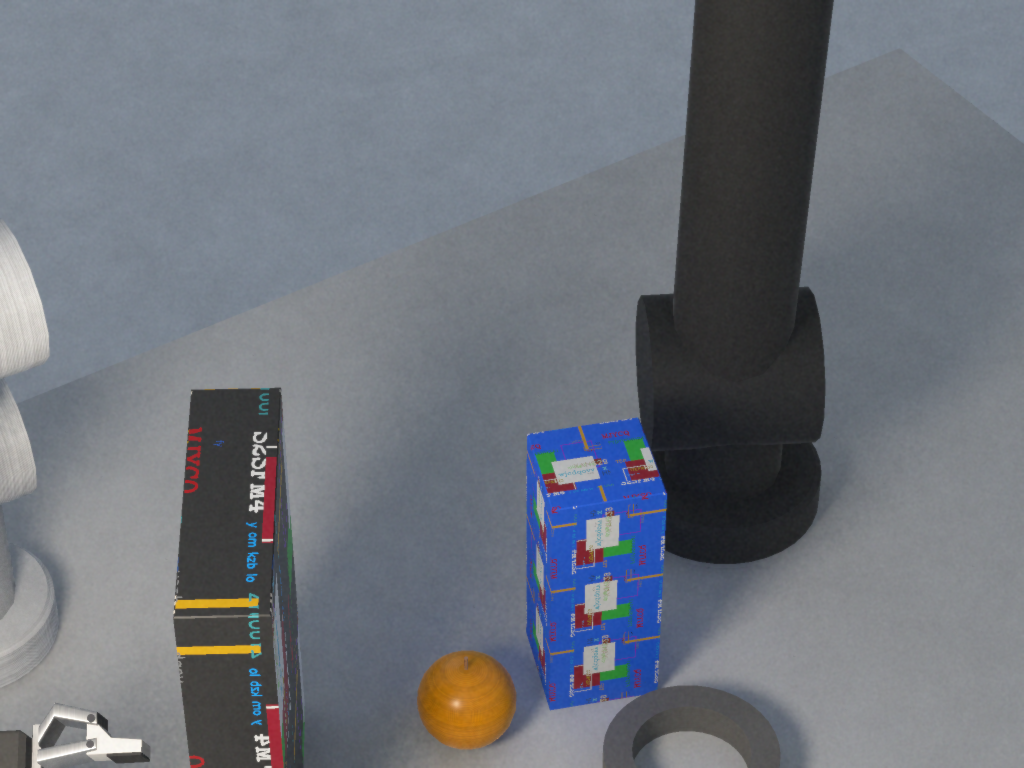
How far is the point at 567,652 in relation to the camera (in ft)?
6.052

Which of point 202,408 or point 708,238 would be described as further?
point 708,238

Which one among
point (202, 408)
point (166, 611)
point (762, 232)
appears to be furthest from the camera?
point (166, 611)

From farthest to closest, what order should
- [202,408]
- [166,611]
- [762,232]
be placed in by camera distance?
1. [166,611]
2. [762,232]
3. [202,408]

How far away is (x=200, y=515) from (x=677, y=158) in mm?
822

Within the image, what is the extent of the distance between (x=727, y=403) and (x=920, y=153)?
1.672 feet

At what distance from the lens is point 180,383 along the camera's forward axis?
83.47 inches

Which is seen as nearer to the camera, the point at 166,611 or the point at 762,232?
the point at 762,232

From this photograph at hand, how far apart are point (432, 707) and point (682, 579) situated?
233 millimetres

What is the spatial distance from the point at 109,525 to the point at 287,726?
0.378m

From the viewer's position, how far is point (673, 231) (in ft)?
7.392

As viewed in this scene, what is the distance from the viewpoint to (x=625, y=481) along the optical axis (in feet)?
5.823

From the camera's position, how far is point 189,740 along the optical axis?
1.615 metres

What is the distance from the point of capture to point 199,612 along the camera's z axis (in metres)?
1.551

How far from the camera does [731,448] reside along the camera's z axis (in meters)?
1.941

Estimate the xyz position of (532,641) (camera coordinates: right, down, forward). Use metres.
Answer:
(0.014, 0.172, 1.909)

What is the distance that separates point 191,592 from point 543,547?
12.38 inches

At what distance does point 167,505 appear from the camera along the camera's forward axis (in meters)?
2.024

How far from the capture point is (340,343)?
215.4 centimetres

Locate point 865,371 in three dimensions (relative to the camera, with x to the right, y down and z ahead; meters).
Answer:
(0.263, -0.009, 2.129)

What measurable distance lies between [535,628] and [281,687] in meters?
0.299

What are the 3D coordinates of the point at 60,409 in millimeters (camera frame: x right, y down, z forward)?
(-331, 19, 2099)

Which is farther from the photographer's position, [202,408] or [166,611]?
[166,611]
